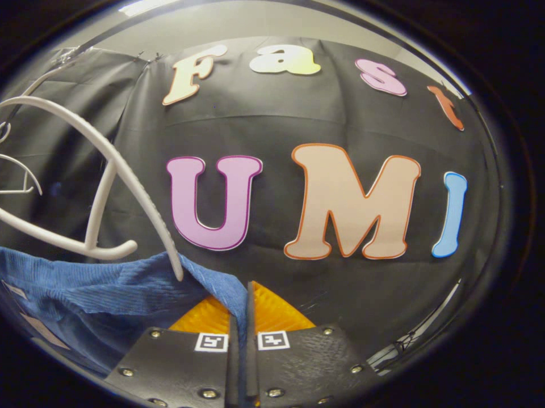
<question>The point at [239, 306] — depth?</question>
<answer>roughly 9.3 centimeters</answer>
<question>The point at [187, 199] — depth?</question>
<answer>roughly 46.2 centimeters</answer>
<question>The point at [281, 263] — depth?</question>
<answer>roughly 41.9 centimeters</answer>
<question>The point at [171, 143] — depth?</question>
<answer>roughly 45.9 centimeters</answer>
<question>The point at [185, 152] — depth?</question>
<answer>roughly 45.1 centimeters</answer>
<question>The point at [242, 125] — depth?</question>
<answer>roughly 42.2 centimeters</answer>
